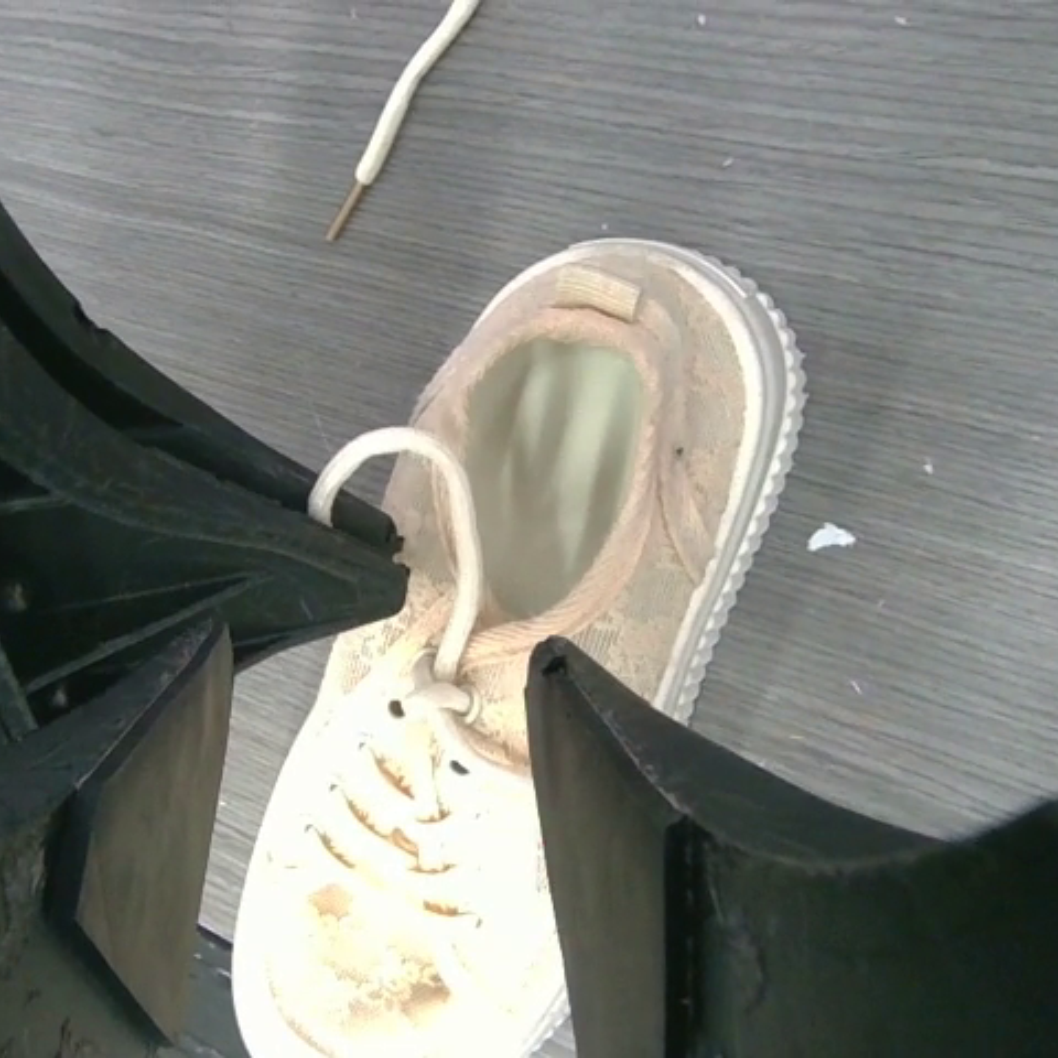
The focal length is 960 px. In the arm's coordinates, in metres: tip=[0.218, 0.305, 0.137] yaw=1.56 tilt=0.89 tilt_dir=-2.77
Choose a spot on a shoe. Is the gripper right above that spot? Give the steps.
Shoe: pixel (596, 441)
Where the gripper would land: (483, 613)
Error right in the image: about 0.024 m
Error up in the image: about 0.034 m
Image right, in the arm's axes = (cos(yaw), sin(yaw)) = (cos(1.56), sin(1.56)) = (0.011, 1.000)
Image up, in the arm's axes = (-sin(yaw), cos(yaw)) = (-1.000, 0.011)
Move = error right * image right + error up * image up = 0.024 * (0.011, 1.000) + 0.034 * (-1.000, 0.011) = (-0.034, 0.024) m
Target = tip + move = (0.218, 0.305) + (-0.034, 0.024) = (0.184, 0.329) m
Length of the move = sqrt((-0.034)^2 + 0.024^2) = 0.042 m
Lined up (within 0.02 m)? 0.042 >= 0.02, so no
